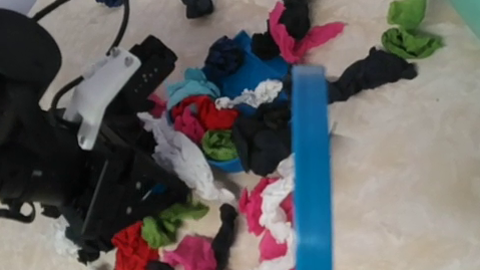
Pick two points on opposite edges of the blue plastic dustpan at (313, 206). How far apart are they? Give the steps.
Actual size: about 1.0 cm
Edge pixels: (295, 207), (331, 206)
Size in the image = sqrt((331 - 295)^2 + (207 - 206)^2) = 36 px
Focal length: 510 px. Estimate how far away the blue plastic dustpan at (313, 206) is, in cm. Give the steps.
Distance = focal length * actual size / size in the image = 510 * 1.0 / 36 = 14.2 cm
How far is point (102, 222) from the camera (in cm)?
33.3
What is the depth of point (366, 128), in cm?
38.5
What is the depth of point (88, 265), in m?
0.433
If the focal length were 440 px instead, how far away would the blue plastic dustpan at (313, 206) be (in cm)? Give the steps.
Distance = focal length * actual size / size in the image = 440 * 1.0 / 36 = 12.2 cm
